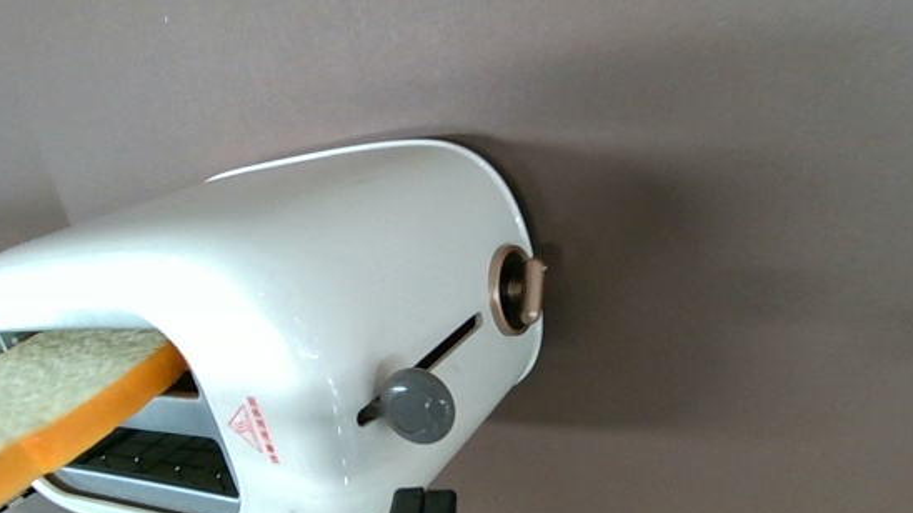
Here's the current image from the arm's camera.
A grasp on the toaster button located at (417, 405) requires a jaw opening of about 0.024 meters.
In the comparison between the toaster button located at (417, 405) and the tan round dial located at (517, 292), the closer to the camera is the toaster button.
